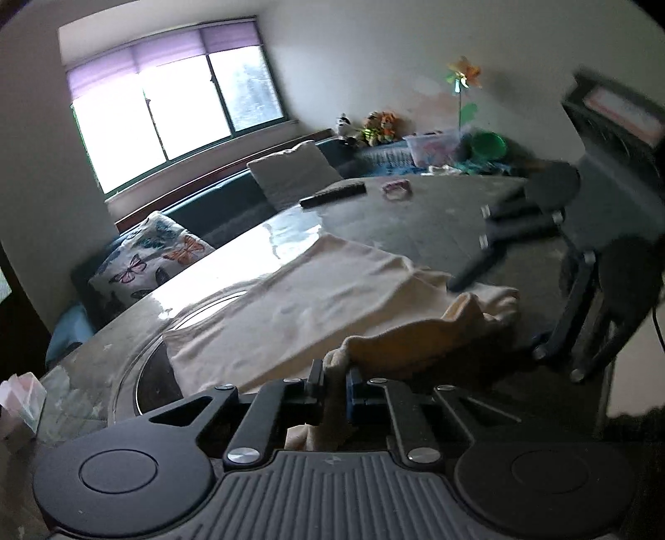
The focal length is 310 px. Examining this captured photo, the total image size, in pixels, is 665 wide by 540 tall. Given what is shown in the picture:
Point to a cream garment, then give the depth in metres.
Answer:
(308, 303), 0.343 metres

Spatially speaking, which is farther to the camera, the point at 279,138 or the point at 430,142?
the point at 279,138

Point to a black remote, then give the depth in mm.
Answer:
(333, 194), 700 mm

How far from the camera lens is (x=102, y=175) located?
184.8 centimetres

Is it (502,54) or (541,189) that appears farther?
(502,54)

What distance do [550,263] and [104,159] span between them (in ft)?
9.230

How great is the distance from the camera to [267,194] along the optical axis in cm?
194.9

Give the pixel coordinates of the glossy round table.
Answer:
[437, 212]

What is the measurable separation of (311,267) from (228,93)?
2.851 m

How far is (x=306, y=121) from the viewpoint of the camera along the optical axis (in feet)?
8.802

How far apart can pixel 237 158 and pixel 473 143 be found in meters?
1.946

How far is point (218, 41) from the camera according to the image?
201.4 centimetres

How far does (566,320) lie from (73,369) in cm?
64.3

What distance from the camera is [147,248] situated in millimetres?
1392

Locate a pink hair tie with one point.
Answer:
[397,189]

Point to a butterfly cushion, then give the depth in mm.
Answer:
[150,258], 1363 mm

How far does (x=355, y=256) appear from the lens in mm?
408

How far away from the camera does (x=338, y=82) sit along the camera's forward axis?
84.44 inches

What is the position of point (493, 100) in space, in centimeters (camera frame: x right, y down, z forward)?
(96.7, -117.2, 142.1)

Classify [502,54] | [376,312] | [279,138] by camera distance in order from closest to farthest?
[376,312], [502,54], [279,138]

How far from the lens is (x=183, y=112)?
215.3 cm

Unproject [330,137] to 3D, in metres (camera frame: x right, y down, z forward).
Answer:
(-0.031, -1.422, 2.565)
